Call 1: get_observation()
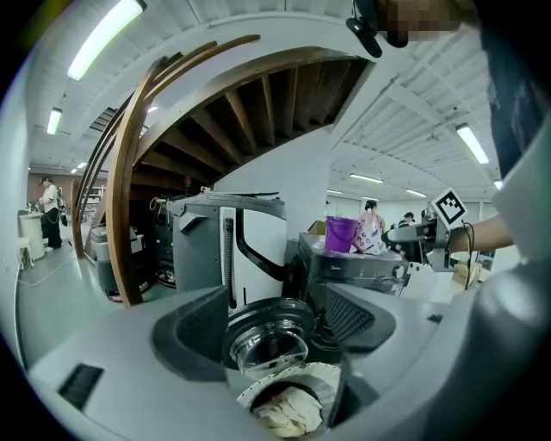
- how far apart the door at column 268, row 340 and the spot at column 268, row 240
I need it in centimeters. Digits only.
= 43.9
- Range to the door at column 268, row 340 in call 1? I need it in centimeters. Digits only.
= 35.5
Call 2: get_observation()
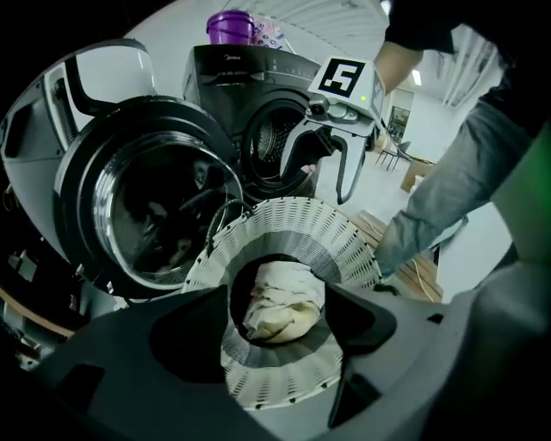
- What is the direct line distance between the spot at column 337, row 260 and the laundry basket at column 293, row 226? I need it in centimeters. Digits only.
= 17.4
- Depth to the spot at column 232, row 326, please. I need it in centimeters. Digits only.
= 32.0
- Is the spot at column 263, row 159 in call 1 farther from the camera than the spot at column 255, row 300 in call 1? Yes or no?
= yes
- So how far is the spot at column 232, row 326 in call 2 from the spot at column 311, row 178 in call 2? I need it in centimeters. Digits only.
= 77.1
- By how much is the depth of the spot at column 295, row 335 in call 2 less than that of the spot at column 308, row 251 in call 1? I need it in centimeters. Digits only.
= 33.6
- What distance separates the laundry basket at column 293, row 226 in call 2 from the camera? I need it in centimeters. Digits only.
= 42.4
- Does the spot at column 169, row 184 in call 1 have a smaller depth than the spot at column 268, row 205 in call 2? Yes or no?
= no
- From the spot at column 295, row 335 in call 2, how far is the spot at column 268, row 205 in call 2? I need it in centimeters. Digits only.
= 37.1
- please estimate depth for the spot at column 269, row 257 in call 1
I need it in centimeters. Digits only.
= 67.5
